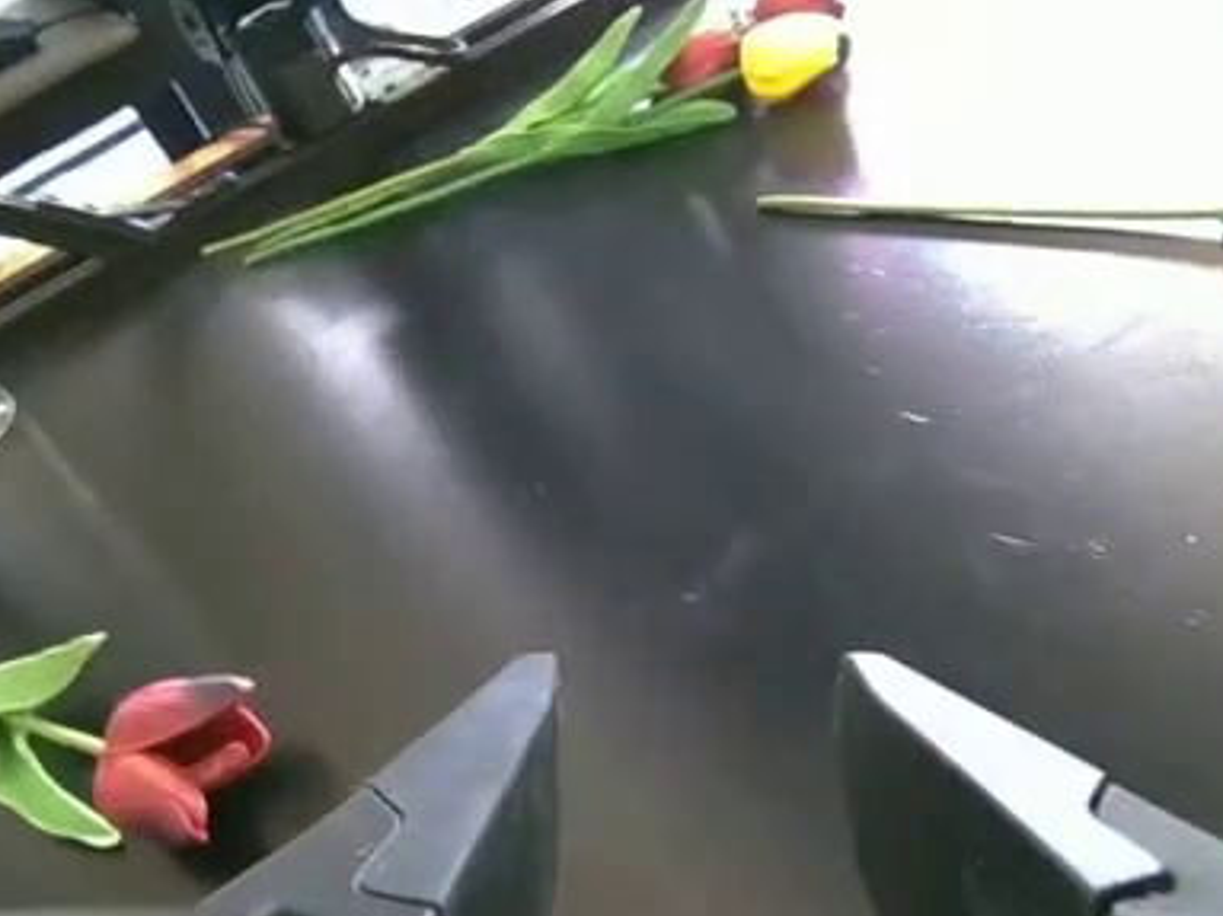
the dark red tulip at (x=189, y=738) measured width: 1.6 in
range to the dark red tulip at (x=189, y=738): 11.4 in
